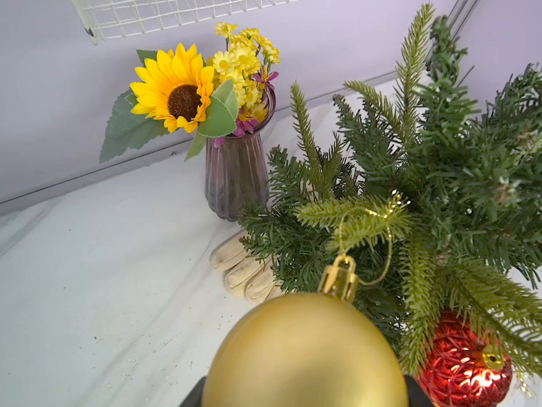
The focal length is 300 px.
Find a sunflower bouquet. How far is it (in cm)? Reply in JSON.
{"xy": [211, 99], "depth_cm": 26.0}
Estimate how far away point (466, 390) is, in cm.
15.7
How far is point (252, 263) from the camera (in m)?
0.462
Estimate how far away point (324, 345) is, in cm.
7.0
